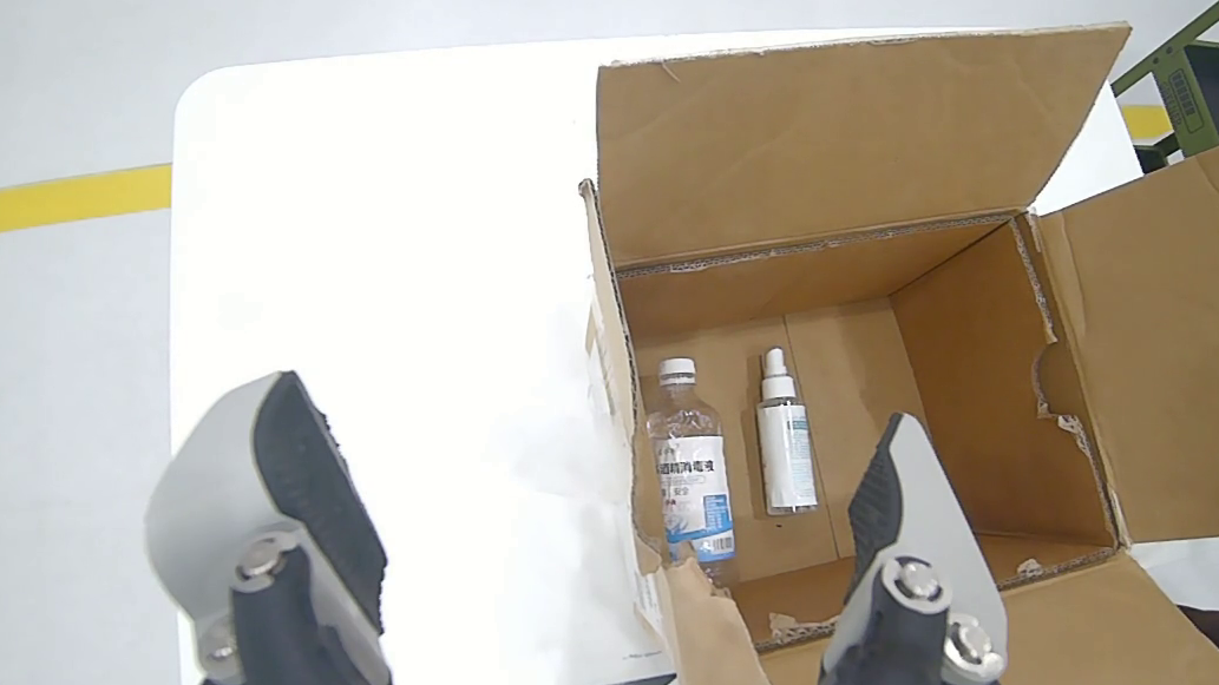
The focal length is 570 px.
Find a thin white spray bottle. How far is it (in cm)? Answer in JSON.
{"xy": [784, 437], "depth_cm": 45.7}
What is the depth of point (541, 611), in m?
0.456
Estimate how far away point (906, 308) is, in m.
0.508
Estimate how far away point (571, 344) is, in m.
0.499
